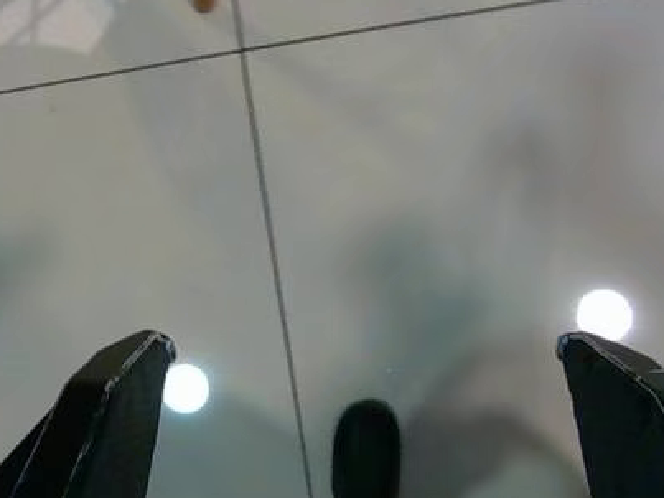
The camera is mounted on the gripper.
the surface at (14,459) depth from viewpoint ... 0.08 metres
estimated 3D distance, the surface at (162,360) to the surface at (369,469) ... 0.57 metres
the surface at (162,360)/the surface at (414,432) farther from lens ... the surface at (414,432)
